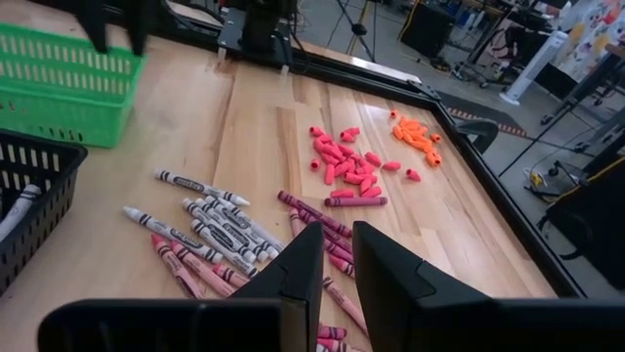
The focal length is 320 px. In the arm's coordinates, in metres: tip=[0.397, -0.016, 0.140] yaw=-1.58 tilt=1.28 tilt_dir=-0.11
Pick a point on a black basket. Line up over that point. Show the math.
Black basket: pixel (40, 161)
Spot straight below the gripper: below the image
Gap right in the image ≈ -0.177 m
Gap up in the image ≈ 0.107 m
Image right, in the arm's axes = (cos(yaw), sin(yaw)) = (cos(-1.58), sin(-1.58)) = (-0.009, -1.000)
Image up, in the arm's axes = (-sin(yaw), cos(yaw)) = (1.000, -0.009)
Move = gap right · image right + gap up · image up = -0.177 · (-0.009, -1.000) + 0.107 · (1.000, -0.009) = (0.109, 0.176) m
Goal = tip + move = (0.397, -0.016) + (0.109, 0.176) = (0.506, 0.160) m
Length of the move = √(0.109² + 0.176²) = 0.207 m
Lined up to begin with (within 0.02 m)? 0.207 ≥ 0.02, so no
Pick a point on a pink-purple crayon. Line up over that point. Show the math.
Pink-purple crayon: pixel (378, 200)
Spot straight below the gripper: below the image
Gap right in the image ≈ 0.113 m
Gap up in the image ≈ 0.195 m
Image right, in the arm's axes = (cos(yaw), sin(yaw)) = (cos(-1.58), sin(-1.58)) = (-0.009, -1.000)
Image up, in the arm's axes = (-sin(yaw), cos(yaw)) = (1.000, -0.009)
Move = gap right · image right + gap up · image up = 0.113 · (-0.009, -1.000) + 0.195 · (1.000, -0.009) = (0.194, -0.115) m
Goal = tip + move = (0.397, -0.016) + (0.194, -0.115) = (0.591, -0.131) m
Length of the move = √(0.194² + (-0.115)²) = 0.226 m
Lined up to begin with (within 0.02 m)? 0.226 ≥ 0.02, so no
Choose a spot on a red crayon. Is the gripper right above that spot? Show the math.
Red crayon: pixel (186, 280)
Spot straight below the gripper: below the image
Gap right in the image ≈ -0.059 m
Gap up in the image ≈ 0.057 m
Image right, in the arm's axes = (cos(yaw), sin(yaw)) = (cos(-1.58), sin(-1.58)) = (-0.009, -1.000)
Image up, in the arm's axes = (-sin(yaw), cos(yaw)) = (1.000, -0.009)
Move = gap right · image right + gap up · image up = -0.059 · (-0.009, -1.000) + 0.057 · (1.000, -0.009) = (0.058, 0.058) m
Goal = tip + move = (0.397, -0.016) + (0.058, 0.058) = (0.455, 0.042) m
Length of the move = √(0.058² + 0.058²) = 0.082 m
Lined up (within 0.02 m)? 0.082 ≥ 0.02, so no
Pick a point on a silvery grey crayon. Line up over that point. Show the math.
Silvery grey crayon: pixel (152, 224)
Spot straight below the gripper: below the image
Gap right in the image ≈ -0.097 m
Gap up in the image ≈ 0.099 m
Image right, in the arm's axes = (cos(yaw), sin(yaw)) = (cos(-1.58), sin(-1.58)) = (-0.009, -1.000)
Image up, in the arm's axes = (-sin(yaw), cos(yaw)) = (1.000, -0.009)
Move = gap right · image right + gap up · image up = -0.097 · (-0.009, -1.000) + 0.099 · (1.000, -0.009) = (0.100, 0.096) m
Goal = tip + move = (0.397, -0.016) + (0.100, 0.096) = (0.497, 0.080) m
Length of the move = √(0.100² + 0.096²) = 0.139 m
Lined up to begin with (within 0.02 m)? 0.139 ≥ 0.02, so no
